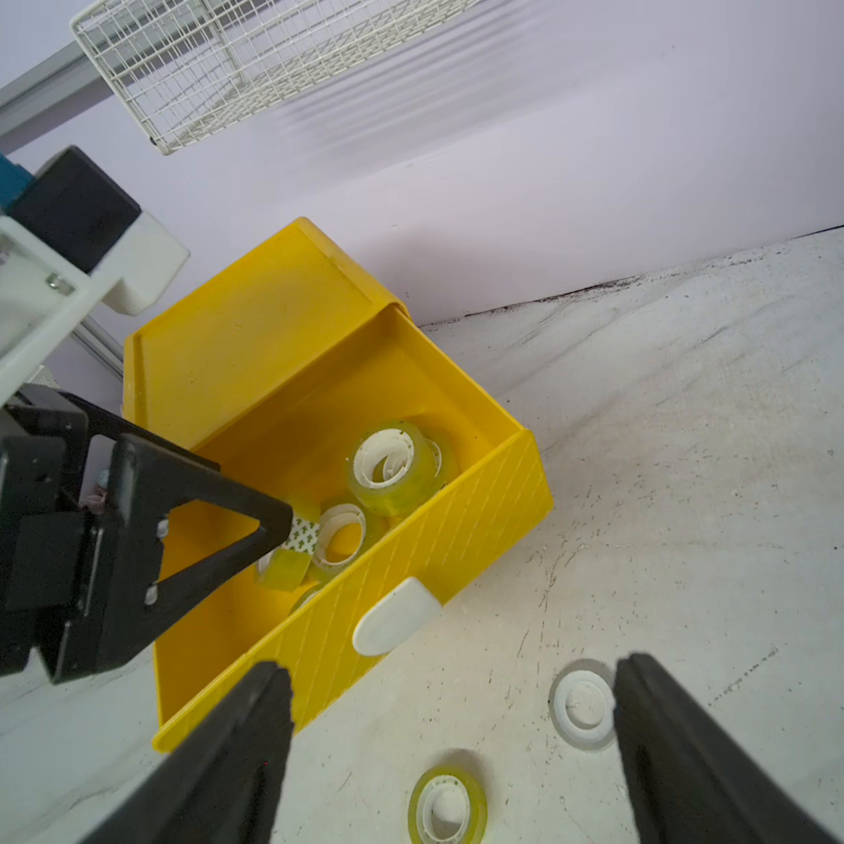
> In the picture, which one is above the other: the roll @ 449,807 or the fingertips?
The fingertips appear above the roll @ 449,807 in the picture.
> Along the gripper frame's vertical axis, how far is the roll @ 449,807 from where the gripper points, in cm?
The gripper should go 26.4 centimetres down.
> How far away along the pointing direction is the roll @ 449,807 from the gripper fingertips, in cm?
About 10.5 centimetres along the axis.
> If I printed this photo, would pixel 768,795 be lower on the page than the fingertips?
Yes.
